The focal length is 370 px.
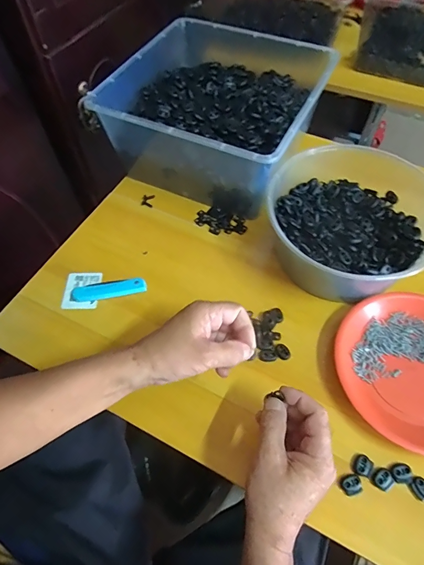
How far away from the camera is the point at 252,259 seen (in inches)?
22.36

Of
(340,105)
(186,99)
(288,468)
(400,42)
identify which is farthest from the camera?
(340,105)

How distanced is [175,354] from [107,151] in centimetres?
52.7

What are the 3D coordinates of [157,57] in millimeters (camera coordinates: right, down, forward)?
(-96, -399, 655)

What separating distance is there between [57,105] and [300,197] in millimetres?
422

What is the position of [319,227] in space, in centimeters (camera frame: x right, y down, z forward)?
(14.5, -7.5, 50.1)

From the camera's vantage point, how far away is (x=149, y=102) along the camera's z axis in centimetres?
61.7

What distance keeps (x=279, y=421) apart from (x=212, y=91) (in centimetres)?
52.7

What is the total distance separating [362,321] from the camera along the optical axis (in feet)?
1.565

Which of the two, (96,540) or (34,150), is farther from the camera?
(34,150)

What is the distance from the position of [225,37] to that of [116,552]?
1069 millimetres

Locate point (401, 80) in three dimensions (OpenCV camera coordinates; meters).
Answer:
(0.415, -0.443, 0.813)

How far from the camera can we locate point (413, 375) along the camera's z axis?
17.77 inches

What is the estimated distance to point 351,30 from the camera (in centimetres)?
92.6

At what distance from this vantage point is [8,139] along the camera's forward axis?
1.862 feet

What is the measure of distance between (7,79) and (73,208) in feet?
0.947

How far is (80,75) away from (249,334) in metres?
0.519

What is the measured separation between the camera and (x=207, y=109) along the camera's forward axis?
0.602 meters

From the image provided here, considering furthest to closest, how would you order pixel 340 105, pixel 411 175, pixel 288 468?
1. pixel 340 105
2. pixel 411 175
3. pixel 288 468

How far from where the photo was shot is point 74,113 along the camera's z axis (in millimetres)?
636

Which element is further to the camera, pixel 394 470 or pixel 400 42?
pixel 400 42

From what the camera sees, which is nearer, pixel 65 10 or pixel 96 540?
pixel 96 540

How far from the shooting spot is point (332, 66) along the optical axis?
0.583 m
